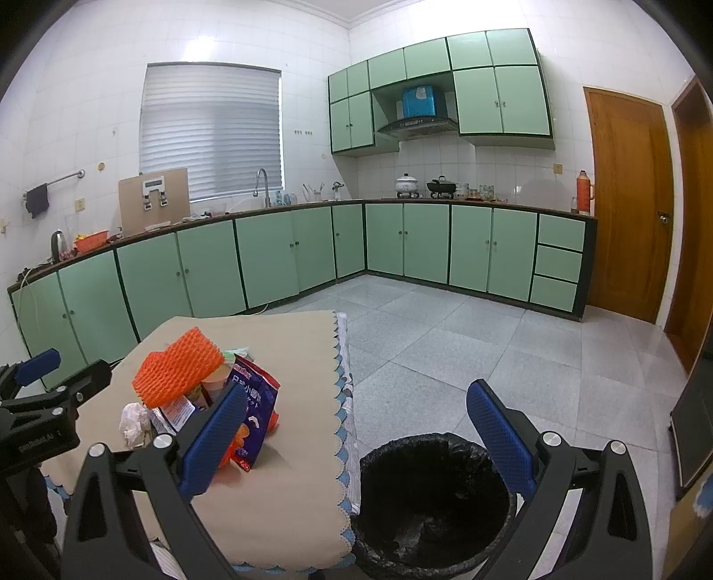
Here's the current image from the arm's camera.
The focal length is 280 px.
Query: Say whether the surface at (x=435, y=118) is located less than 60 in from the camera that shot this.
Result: No
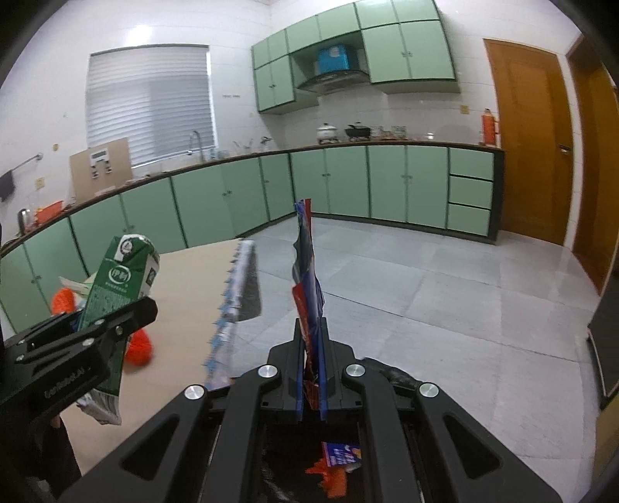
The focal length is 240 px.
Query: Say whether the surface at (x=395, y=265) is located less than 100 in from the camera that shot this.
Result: Yes
